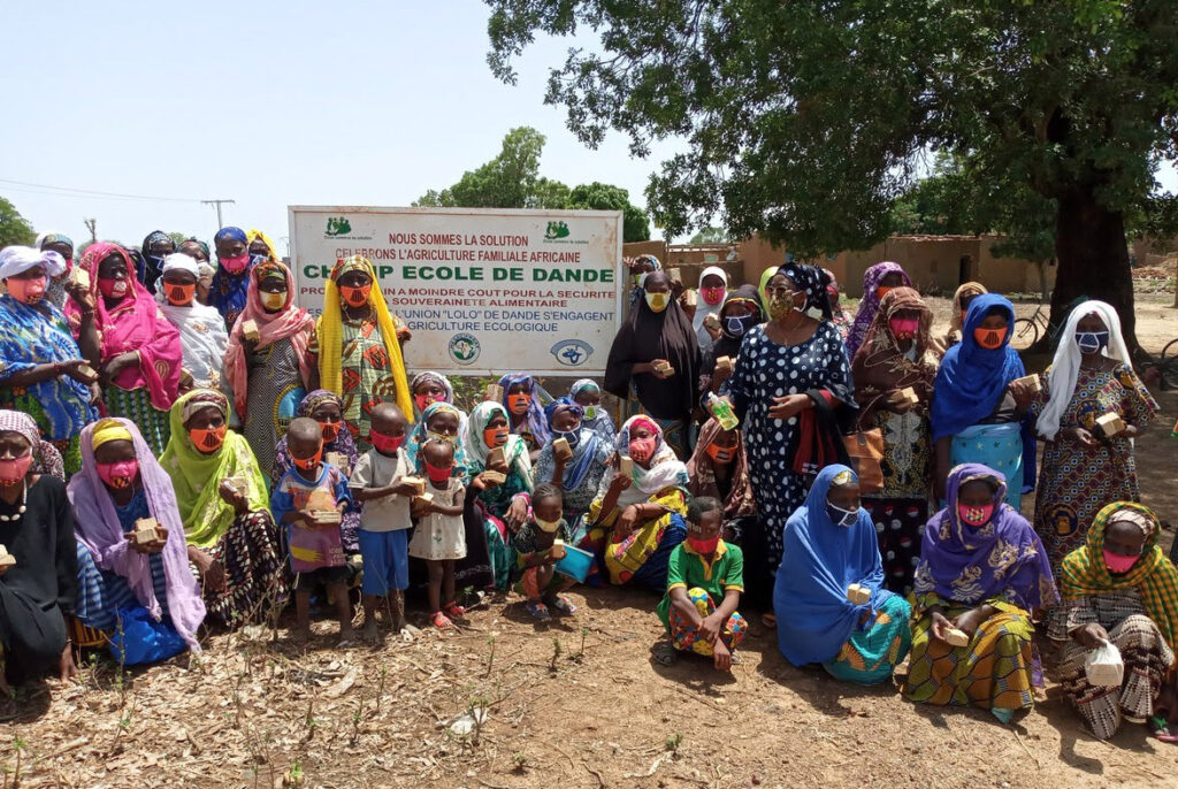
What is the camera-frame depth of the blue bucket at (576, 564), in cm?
553.5
